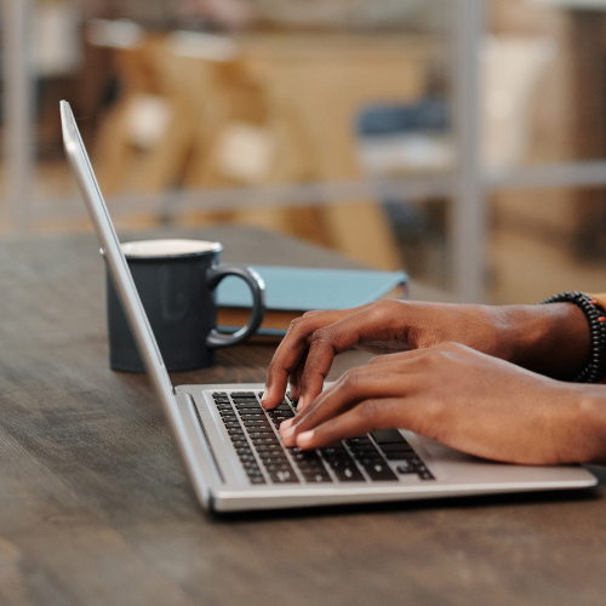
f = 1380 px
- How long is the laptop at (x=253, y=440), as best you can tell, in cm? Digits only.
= 33.1
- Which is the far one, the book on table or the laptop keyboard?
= book on table
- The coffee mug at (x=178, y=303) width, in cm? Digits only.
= 10.7
